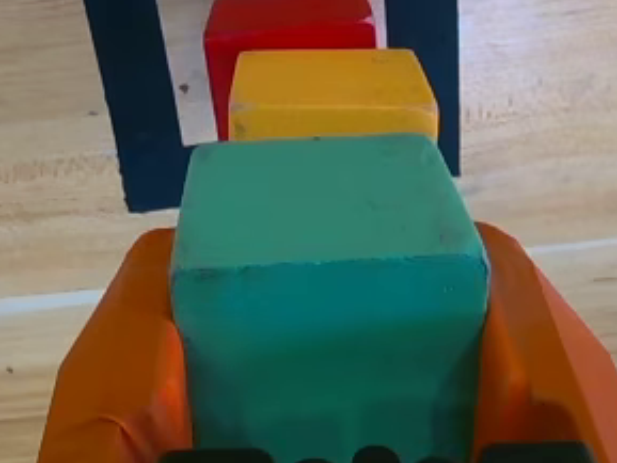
(1) Measure the green cube at pixel x=327, y=286 to pixel x=13, y=274, straight line.
Solution: About 186mm apart.
(2) What depth does the camera see pixel x=370, y=188 at?
Solution: It's about 124mm away.
(3) I'd like to know the distance between pixel x=554, y=41 and pixel x=11, y=150.
Solution: Looks like 160mm.
(4) How far away does the green cube at pixel x=327, y=286 sit from the point where this was shot?
Solution: 110mm.
(5) Tell me if pixel x=11, y=150 is farther away than pixel x=421, y=182. True or false?
Solution: true
(6) Distance of pixel x=131, y=284 from the lens?
Solution: Approximately 121mm.
(7) quick q: pixel x=13, y=274 farther from cam than pixel x=82, y=16? True or false?
Solution: true
(8) dist pixel x=131, y=284 to pixel x=370, y=188?
Solution: Looks like 38mm.
